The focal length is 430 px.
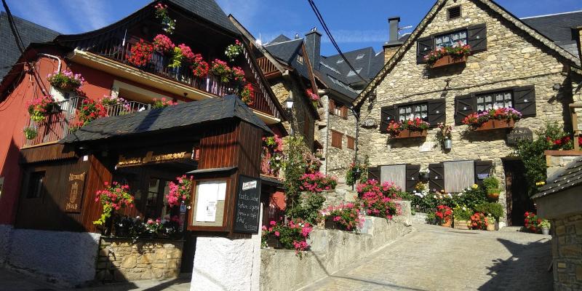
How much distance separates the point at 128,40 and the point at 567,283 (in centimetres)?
1147

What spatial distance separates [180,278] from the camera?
31.9ft

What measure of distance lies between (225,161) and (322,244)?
366 centimetres

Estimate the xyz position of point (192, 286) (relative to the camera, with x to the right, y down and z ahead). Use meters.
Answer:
(-1.40, 2.01, 6.17)

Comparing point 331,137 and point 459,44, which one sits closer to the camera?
point 459,44

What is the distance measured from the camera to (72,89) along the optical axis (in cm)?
1074

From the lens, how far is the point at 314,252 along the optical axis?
8789 millimetres

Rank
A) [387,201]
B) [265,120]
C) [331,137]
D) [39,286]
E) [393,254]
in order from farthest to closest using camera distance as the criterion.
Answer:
1. [331,137]
2. [265,120]
3. [387,201]
4. [393,254]
5. [39,286]

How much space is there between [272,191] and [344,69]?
74.4 feet

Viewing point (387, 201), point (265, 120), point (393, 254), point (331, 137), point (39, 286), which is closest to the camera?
point (39, 286)

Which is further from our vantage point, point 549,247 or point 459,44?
point 459,44

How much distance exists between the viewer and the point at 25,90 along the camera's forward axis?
40.2 feet

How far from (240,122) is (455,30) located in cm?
1532

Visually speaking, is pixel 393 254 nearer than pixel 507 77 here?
Yes

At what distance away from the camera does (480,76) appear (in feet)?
57.9

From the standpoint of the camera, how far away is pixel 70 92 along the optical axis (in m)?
10.9

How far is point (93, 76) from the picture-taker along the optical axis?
1148cm

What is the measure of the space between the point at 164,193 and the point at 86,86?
3.44m

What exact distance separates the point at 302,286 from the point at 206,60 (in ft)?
31.1

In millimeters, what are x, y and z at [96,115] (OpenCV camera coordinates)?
(-4602, -714, 10242)

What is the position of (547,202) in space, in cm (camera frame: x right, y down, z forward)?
(385, 86, 650)

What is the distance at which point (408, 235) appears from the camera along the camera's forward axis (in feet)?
41.5

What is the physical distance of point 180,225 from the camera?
11.1 m
